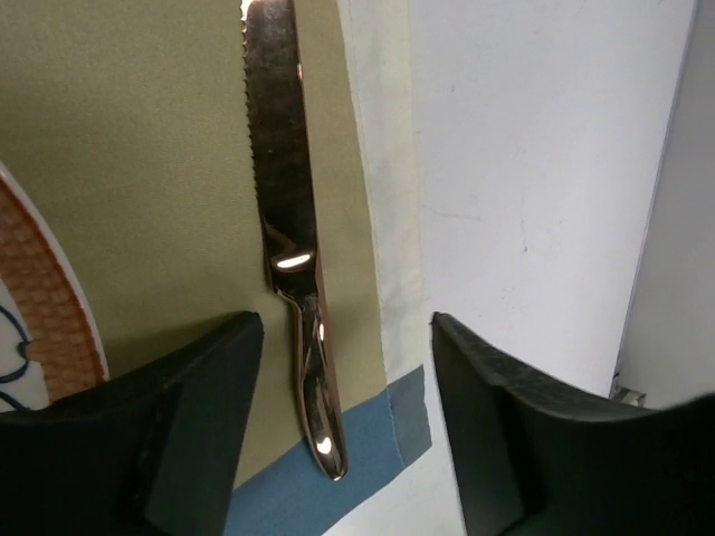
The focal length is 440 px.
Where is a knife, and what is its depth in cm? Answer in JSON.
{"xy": [274, 72], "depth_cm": 11.9}
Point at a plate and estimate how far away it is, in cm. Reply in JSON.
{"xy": [53, 360], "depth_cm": 8.4}
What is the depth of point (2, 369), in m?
0.087
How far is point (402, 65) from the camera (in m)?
0.148
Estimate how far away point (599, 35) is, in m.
0.220
